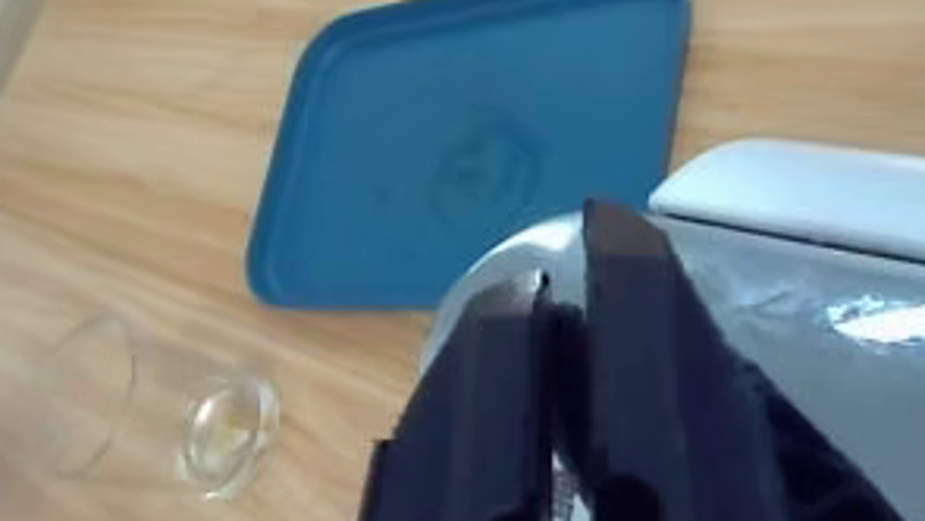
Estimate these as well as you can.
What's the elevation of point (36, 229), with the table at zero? It's 0.0 inches up.
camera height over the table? The camera is at 11.9 inches.
